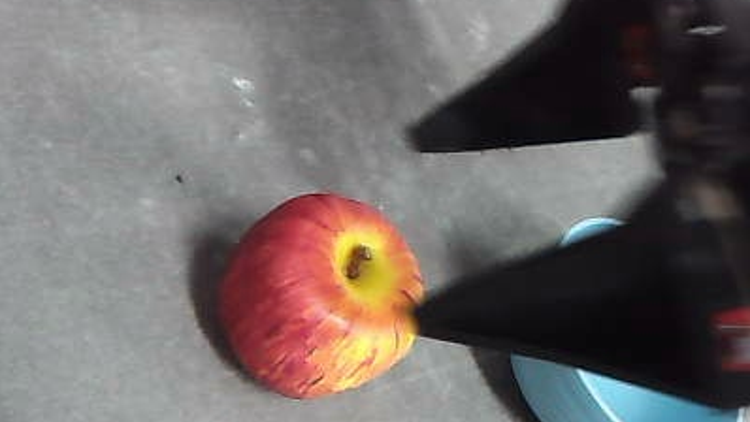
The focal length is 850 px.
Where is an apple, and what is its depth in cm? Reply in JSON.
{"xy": [323, 289], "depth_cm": 29.6}
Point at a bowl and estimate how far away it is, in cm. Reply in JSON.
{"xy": [611, 421], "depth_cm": 34.4}
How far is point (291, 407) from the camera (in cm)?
34.2
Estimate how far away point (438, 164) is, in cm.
45.2
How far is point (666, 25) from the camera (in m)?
0.254
